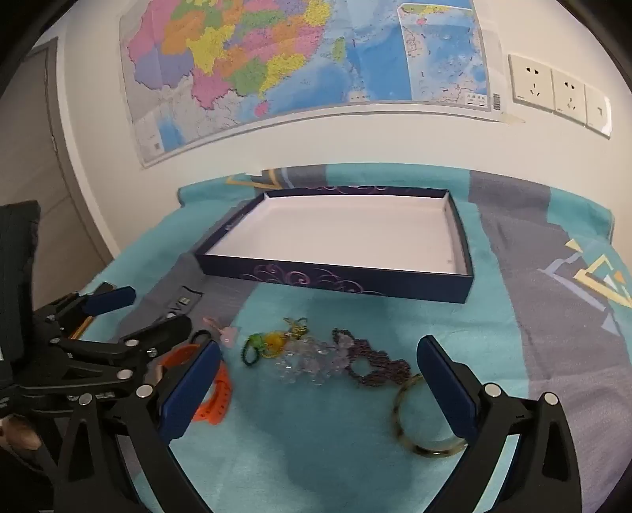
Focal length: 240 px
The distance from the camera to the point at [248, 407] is 14.7cm.
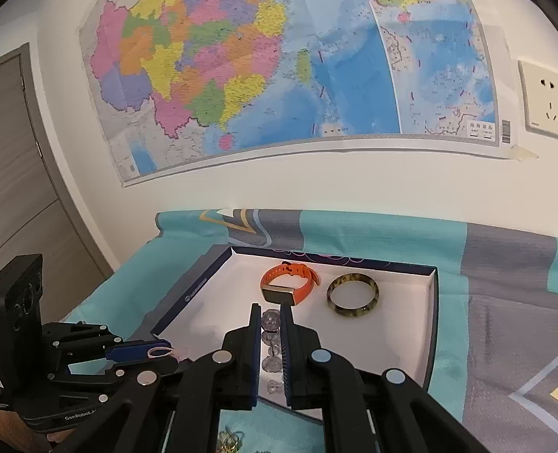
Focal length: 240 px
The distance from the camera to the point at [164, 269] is 42.7cm.
